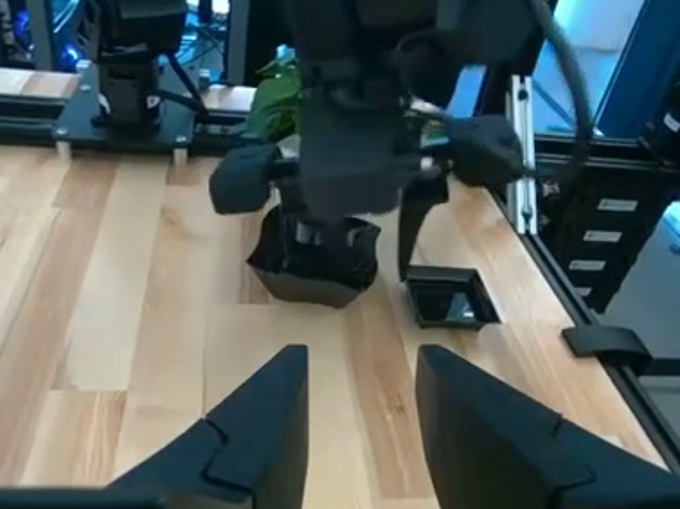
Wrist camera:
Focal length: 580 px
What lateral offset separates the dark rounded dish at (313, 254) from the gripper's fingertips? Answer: 1 cm left
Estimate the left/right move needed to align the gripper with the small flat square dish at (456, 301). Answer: 10 cm right
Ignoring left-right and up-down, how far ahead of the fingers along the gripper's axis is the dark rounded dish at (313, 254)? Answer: 28 cm
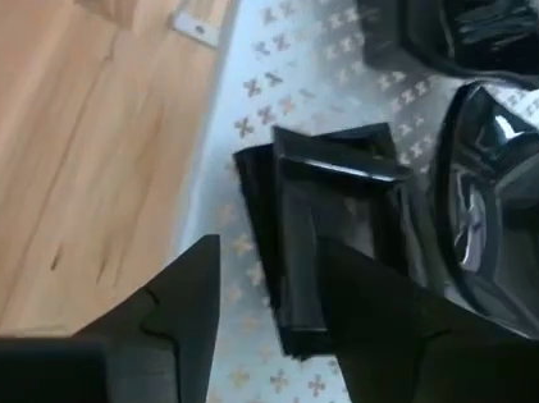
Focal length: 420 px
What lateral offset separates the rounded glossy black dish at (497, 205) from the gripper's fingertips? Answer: 10 cm right
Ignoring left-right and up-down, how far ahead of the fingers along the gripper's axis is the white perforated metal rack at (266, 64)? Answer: 7 cm
